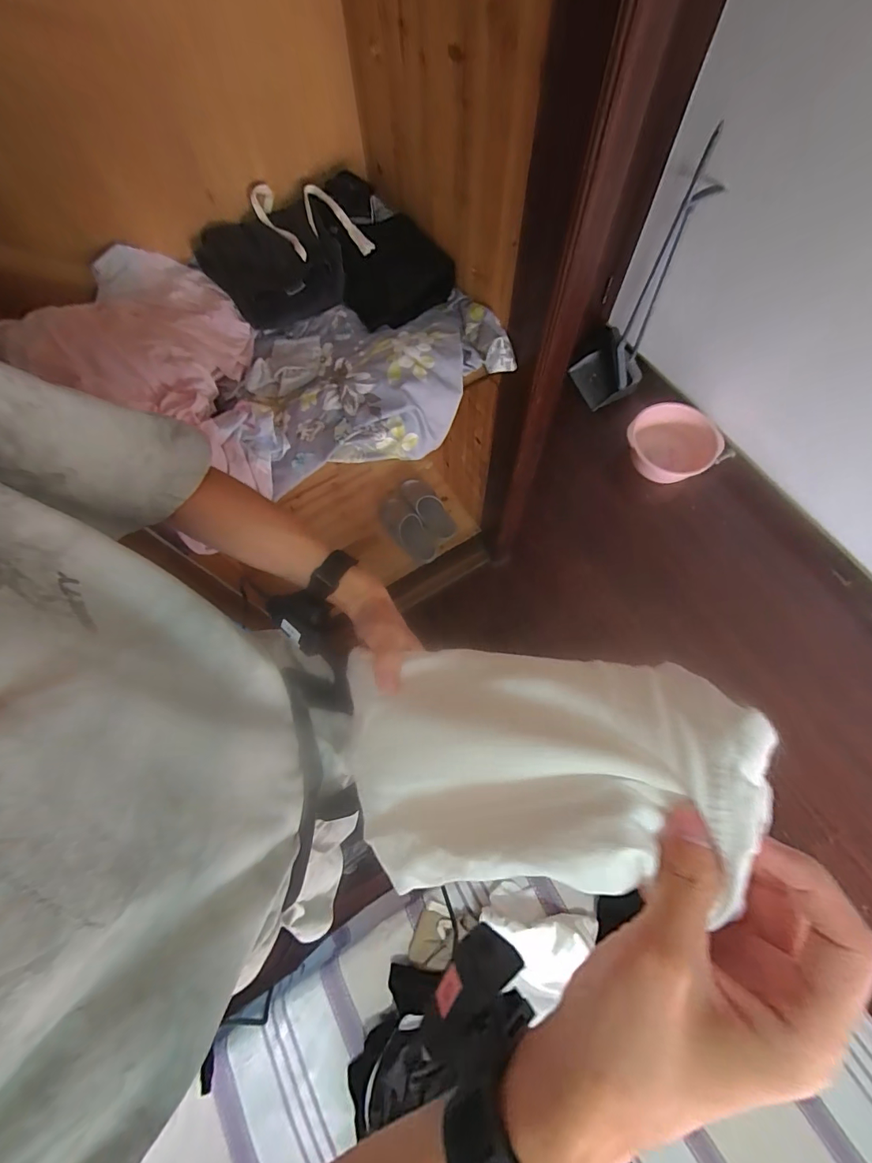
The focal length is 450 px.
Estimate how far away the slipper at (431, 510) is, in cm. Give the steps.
Opposite edges: (406, 480), (450, 538)
Physical size across the line of sight ≈ 26.1 cm
Apparent size = √((450 - 406)² + (538 - 480)²) = 73 px
Distance from the camera = focal length · physical size / apparent size = 450 · 26.1 / 73 = 160.9 cm
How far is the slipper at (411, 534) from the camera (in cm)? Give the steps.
Opposite edges: (385, 500), (431, 561)
Physical size across the line of sight ≈ 26.9 cm
Apparent size = √((431 - 385)² + (561 - 500)²) = 76 px
Distance from the camera = focal length · physical size / apparent size = 450 · 26.9 / 76 = 159.3 cm
